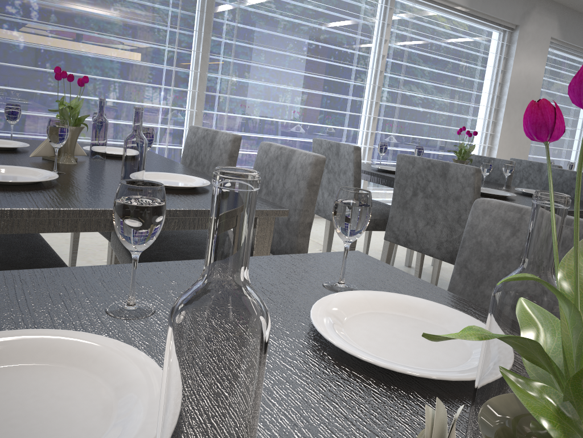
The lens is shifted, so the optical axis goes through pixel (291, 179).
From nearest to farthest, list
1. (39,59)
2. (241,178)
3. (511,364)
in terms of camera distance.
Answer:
(241,178) < (511,364) < (39,59)

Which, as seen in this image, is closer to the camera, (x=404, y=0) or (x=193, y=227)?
(x=193, y=227)

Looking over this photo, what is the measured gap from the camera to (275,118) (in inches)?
165

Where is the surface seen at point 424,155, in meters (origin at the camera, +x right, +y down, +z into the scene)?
(1.39, -0.24, 5.24)

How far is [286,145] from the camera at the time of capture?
169 inches

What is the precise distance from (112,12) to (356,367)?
129 inches

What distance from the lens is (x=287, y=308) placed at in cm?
60

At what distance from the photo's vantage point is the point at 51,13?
3.16 metres

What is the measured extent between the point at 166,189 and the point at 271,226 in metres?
0.28

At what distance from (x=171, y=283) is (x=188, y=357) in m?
0.42

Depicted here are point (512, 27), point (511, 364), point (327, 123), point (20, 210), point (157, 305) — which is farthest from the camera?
point (512, 27)

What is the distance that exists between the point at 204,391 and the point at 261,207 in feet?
3.19

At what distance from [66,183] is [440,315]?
0.93 metres

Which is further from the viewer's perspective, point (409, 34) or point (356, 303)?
point (409, 34)

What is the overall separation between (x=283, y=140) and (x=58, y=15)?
1901mm

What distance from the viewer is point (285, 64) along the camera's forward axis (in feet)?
13.6

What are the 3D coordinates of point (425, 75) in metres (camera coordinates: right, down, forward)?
(1.34, -1.04, 5.05)

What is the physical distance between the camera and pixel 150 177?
1396 millimetres

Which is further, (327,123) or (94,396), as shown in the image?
(327,123)

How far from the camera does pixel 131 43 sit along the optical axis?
3.45m

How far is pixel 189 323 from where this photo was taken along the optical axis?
23 centimetres

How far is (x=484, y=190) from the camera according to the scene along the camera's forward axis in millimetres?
2216

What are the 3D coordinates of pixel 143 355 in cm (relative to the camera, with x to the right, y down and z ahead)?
(-12, 15, 42)
